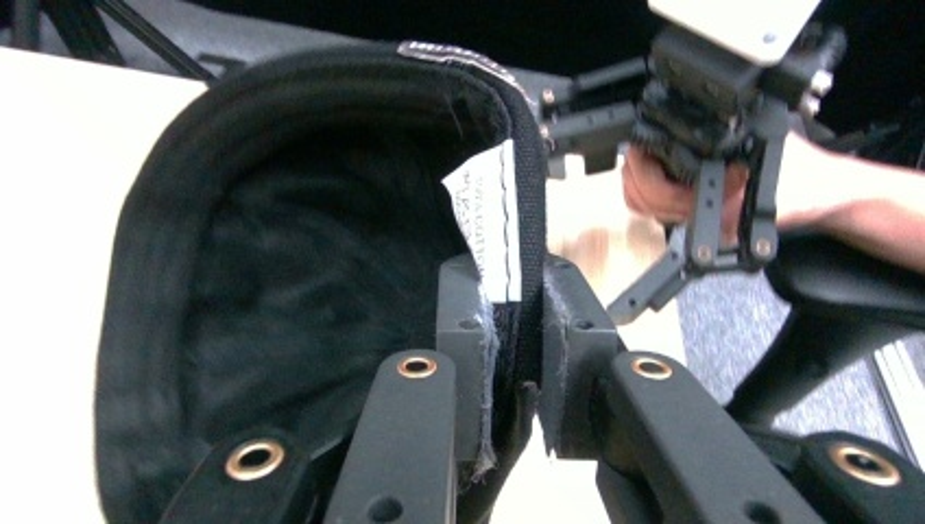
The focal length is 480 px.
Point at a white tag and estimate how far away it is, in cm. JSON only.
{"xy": [496, 223], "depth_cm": 9.4}
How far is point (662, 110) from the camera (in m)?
0.216
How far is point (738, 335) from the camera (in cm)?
111.7
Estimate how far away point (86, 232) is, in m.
0.285
